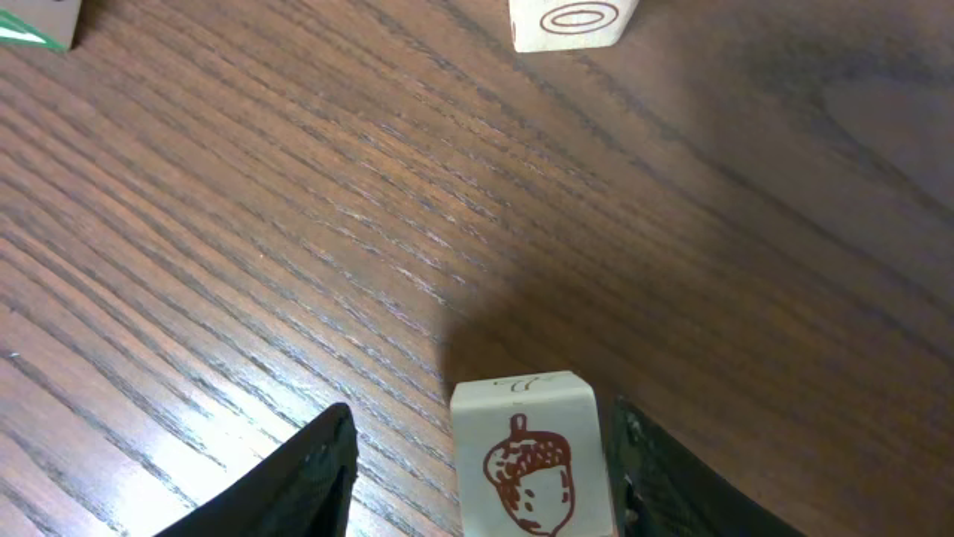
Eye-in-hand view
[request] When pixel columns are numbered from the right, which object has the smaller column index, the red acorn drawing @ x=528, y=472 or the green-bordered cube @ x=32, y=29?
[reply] the red acorn drawing
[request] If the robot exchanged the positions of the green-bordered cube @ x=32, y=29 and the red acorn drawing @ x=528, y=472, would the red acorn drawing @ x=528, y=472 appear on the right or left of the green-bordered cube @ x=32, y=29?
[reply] left
